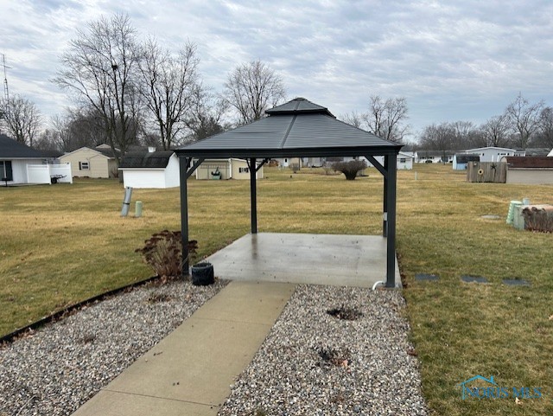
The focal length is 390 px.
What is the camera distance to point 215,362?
3781mm

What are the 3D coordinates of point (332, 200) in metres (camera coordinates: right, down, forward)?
(2.84, -0.40, 19.61)

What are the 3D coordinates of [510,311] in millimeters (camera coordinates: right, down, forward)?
(3025, 1342, 4988)

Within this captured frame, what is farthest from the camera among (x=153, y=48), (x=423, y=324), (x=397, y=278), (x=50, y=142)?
(x=50, y=142)

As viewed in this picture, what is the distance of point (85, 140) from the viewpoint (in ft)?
219

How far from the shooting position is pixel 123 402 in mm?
3162

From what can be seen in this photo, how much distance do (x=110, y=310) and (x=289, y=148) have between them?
11.3 feet

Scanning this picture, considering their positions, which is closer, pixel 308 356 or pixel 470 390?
pixel 470 390

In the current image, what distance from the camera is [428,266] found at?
23.7ft

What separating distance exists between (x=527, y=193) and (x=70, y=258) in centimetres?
2201

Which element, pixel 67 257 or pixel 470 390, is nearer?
pixel 470 390

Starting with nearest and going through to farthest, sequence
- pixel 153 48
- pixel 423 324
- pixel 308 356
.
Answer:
pixel 308 356 → pixel 423 324 → pixel 153 48

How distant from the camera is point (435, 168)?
2320 inches

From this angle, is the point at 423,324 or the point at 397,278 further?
the point at 397,278

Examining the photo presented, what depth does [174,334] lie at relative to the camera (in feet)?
14.7

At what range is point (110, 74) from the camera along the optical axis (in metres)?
34.4

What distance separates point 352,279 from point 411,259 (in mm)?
2017

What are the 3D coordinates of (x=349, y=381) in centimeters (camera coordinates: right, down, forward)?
(65, 153, 341)

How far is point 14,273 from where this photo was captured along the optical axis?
7160 millimetres

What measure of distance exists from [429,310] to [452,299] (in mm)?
653

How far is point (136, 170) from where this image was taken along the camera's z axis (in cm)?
2919

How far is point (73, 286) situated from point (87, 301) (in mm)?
1014

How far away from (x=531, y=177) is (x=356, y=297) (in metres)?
29.0
